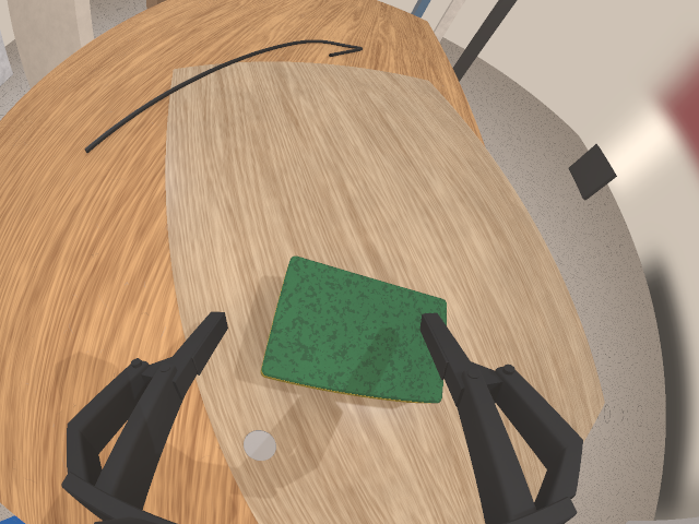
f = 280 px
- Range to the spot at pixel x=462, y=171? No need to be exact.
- 30 cm
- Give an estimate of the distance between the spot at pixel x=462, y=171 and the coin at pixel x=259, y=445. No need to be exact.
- 33 cm
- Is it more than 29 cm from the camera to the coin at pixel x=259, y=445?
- no
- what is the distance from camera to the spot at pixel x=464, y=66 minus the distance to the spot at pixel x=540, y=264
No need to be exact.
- 128 cm
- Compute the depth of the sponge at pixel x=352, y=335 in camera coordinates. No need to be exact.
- 14 cm
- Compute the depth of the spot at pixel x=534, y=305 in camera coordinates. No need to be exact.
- 25 cm
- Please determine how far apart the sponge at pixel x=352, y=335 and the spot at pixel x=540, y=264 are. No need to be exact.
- 27 cm
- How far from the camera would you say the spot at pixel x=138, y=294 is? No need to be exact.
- 14 cm
